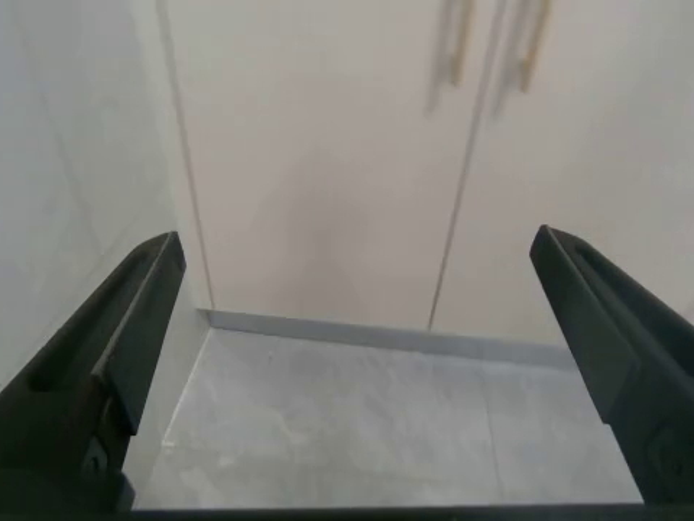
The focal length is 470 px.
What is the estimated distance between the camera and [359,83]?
0.607 m

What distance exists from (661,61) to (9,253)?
2.416 ft

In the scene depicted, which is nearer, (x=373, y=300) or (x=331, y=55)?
(x=331, y=55)

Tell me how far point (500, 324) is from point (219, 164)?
552 mm

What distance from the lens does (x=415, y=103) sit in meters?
0.617

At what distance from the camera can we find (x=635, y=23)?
0.545 m

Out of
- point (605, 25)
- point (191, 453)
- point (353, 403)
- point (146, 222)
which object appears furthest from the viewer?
point (353, 403)

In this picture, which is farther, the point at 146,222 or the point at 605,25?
the point at 146,222

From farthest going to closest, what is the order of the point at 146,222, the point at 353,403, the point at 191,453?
the point at 353,403
the point at 191,453
the point at 146,222

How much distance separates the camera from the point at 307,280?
809 mm

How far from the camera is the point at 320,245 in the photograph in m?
0.765

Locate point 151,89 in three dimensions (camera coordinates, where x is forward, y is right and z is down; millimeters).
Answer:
(627, -267, -233)

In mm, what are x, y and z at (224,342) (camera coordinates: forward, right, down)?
(945, -250, 169)

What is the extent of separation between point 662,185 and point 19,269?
790mm

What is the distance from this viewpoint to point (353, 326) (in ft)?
3.099

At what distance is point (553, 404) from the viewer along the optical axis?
0.879 m

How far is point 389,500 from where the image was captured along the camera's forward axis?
0.727 meters

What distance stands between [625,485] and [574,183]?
19.59 inches

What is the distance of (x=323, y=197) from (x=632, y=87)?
0.423 meters

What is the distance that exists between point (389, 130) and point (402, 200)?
11.0 centimetres

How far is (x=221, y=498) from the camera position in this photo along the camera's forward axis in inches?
27.82

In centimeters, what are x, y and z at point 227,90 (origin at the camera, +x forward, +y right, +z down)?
(62.3, -16.0, -22.7)
